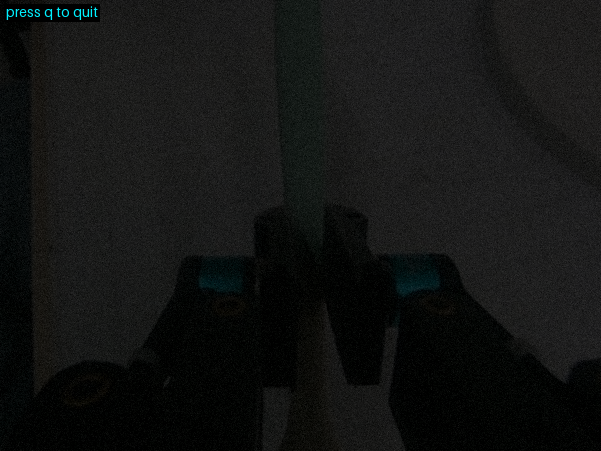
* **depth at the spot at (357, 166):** 184 millimeters.
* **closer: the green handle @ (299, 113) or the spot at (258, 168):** The green handle @ (299, 113).
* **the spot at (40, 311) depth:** 155 millimeters.
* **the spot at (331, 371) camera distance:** 139 millimeters.
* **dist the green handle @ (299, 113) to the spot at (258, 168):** 83 millimeters.
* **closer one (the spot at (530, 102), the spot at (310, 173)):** The spot at (310, 173).
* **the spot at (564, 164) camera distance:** 183 millimeters.
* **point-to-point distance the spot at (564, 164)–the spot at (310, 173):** 138 millimeters.
